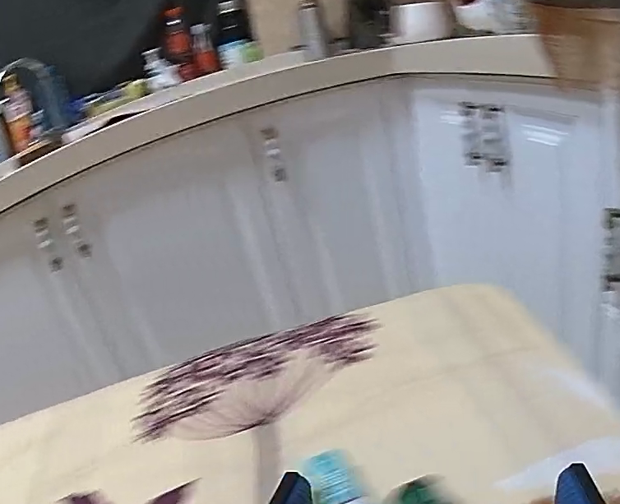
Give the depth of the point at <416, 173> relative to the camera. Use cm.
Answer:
113.6
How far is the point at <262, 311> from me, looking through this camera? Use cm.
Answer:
115.6
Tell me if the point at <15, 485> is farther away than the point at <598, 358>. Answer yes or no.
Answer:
no
